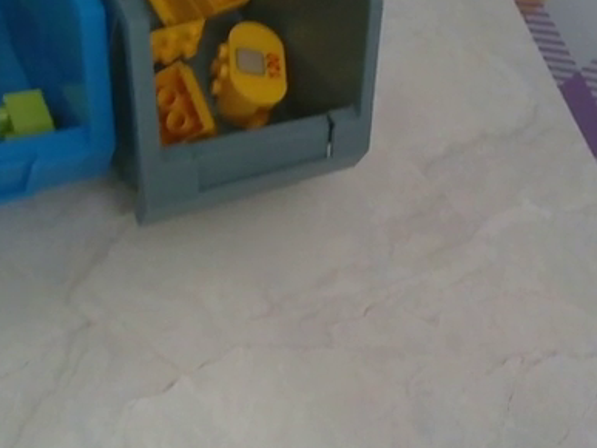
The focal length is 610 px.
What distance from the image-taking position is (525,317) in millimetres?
450

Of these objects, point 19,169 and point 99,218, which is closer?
point 19,169

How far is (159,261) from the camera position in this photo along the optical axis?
350mm

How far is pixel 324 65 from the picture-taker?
38.7 centimetres

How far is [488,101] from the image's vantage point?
1.764 ft

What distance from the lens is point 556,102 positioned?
0.579 metres

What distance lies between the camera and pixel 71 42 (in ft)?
0.915

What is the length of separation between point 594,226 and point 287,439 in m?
0.350

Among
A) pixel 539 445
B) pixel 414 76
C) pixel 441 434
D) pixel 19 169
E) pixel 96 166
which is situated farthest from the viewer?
pixel 414 76

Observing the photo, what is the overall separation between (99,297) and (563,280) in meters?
0.359

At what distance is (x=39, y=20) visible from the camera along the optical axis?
1.009ft

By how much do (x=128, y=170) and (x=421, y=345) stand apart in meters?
0.218

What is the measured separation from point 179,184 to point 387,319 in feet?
0.552

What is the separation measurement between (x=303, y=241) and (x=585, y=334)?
0.248 metres

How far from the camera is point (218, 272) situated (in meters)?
0.363

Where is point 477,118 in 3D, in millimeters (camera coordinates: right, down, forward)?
(153, -90, 521)

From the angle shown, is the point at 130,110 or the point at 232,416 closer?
the point at 130,110

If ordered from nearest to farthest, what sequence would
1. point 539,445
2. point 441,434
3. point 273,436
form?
point 273,436
point 441,434
point 539,445

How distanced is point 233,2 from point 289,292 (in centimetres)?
20.1

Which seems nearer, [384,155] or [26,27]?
[26,27]

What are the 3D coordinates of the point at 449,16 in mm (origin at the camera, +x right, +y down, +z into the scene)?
(139, -190, 564)

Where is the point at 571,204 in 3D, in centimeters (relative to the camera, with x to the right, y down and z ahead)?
(23.9, -1.7, 52.7)

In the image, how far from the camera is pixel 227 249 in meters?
0.372
